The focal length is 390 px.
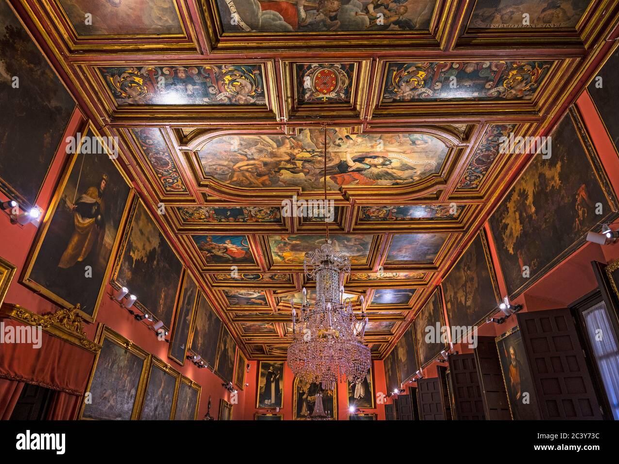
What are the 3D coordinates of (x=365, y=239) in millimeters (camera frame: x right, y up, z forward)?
(1714, -240, 11906)

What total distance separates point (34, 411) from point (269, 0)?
7.18 metres

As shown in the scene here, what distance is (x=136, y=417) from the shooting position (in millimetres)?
9029

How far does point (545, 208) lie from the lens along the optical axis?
24.1ft

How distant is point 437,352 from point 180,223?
32.3 ft

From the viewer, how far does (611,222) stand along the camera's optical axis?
18.7ft

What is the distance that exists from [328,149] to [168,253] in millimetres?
5740

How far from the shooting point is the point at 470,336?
10.3 m

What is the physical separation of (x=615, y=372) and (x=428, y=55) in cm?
608

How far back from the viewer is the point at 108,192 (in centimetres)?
772

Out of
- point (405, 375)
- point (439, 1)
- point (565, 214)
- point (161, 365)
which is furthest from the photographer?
point (405, 375)

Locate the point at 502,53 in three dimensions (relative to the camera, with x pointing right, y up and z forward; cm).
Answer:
(304, 281, 612)

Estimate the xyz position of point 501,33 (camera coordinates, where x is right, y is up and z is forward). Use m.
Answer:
(2.97, 3.08, 6.02)

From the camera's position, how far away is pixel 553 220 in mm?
7106

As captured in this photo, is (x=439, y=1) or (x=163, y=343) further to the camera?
(x=163, y=343)

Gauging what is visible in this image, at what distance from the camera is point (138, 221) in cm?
914

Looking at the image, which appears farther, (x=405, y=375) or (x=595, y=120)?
(x=405, y=375)

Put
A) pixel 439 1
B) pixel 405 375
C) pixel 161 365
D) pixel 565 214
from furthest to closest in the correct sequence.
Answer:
pixel 405 375 > pixel 161 365 > pixel 565 214 > pixel 439 1

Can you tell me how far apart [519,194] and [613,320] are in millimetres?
3627

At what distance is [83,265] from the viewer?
688 cm

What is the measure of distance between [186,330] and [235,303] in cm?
415

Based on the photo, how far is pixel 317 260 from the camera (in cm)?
936
